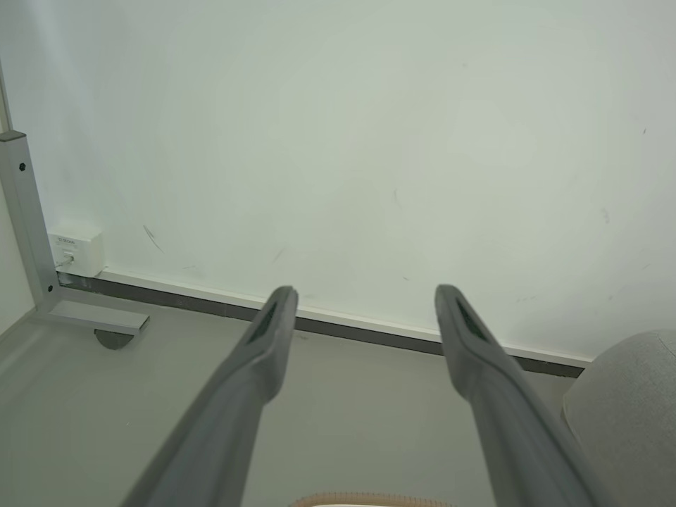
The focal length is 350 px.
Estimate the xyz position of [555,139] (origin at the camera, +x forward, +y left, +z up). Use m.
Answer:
(0.594, -0.390, 0.206)

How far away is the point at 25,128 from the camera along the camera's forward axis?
641 mm

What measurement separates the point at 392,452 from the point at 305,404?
185mm

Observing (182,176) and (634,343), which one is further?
(182,176)

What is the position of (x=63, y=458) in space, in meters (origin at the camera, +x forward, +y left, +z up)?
(0.493, 0.405, -0.303)

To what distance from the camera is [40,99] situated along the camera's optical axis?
2.023ft

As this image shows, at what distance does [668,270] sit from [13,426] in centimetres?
127.3

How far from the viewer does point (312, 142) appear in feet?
2.053

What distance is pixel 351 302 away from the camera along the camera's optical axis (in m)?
0.785

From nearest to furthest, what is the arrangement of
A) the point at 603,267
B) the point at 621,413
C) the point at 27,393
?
1. the point at 621,413
2. the point at 27,393
3. the point at 603,267

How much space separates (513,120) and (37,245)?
83.6cm

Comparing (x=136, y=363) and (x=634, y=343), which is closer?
(x=634, y=343)

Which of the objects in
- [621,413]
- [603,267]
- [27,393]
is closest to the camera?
[621,413]

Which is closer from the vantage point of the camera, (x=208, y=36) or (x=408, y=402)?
(x=208, y=36)

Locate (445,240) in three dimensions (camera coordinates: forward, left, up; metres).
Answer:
(0.699, -0.223, 0.027)

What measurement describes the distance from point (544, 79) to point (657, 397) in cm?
52.4

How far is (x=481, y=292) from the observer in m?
0.753

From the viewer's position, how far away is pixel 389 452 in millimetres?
597

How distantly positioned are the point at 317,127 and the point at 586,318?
2.467 ft

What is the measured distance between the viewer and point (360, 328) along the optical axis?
0.800m

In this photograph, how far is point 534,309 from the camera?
0.768 metres

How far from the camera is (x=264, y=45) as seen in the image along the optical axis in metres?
0.560

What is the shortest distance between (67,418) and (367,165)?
0.657 meters
